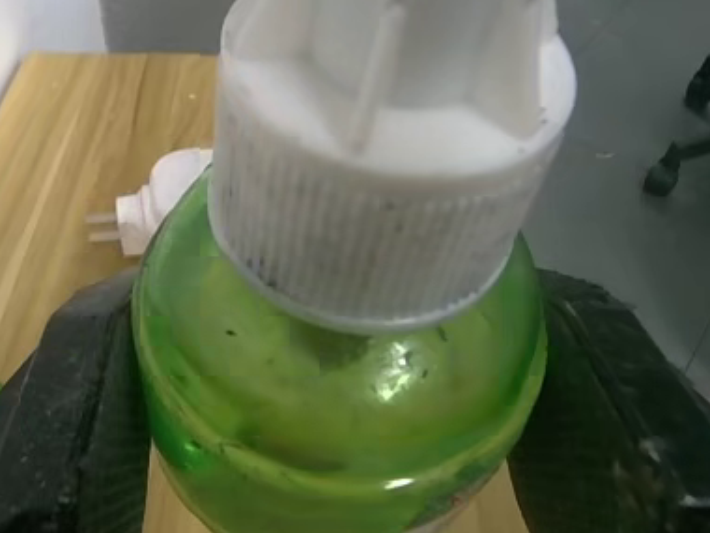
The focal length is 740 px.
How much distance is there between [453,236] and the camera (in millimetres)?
57

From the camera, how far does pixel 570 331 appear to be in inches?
2.88

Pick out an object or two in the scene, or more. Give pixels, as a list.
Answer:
- mosquito repellent heater (154,199)

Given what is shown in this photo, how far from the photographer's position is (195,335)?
6.7cm

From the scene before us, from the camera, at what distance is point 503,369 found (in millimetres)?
71

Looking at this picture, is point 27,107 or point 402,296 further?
point 27,107

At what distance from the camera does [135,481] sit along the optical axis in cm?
7.0

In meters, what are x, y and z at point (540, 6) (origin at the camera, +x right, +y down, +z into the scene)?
(0.013, -0.019, 0.054)

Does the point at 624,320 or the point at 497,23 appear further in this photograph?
the point at 624,320

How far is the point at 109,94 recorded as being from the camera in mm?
444

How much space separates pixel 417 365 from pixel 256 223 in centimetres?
1.9

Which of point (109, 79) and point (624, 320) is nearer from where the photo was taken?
point (624, 320)

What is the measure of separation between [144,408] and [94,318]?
1.1 centimetres

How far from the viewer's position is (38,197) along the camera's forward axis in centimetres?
37.4

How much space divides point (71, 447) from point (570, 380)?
0.045 meters

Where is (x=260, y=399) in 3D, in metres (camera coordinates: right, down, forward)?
(-0.008, 0.011, 0.064)

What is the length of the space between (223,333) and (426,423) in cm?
1.9

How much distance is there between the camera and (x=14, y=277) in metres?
0.335
